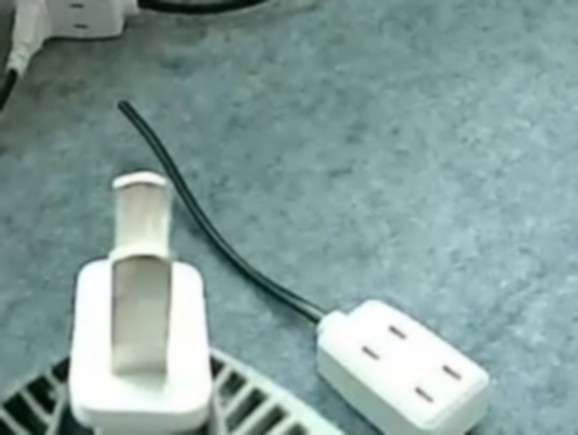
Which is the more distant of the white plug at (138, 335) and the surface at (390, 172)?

the surface at (390, 172)

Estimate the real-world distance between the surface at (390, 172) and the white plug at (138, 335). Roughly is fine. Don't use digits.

twenty-seven centimetres

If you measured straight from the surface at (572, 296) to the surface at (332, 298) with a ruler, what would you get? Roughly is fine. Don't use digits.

eight centimetres

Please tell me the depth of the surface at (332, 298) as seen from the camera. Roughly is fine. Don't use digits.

thirty-four centimetres

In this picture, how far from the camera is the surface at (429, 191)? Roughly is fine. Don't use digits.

thirty-eight centimetres

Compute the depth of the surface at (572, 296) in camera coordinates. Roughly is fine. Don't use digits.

thirty-four centimetres

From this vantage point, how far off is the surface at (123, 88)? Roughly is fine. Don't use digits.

forty-two centimetres

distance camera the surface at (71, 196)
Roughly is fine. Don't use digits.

thirty-eight centimetres

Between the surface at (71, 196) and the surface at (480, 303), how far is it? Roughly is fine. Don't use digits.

sixteen centimetres

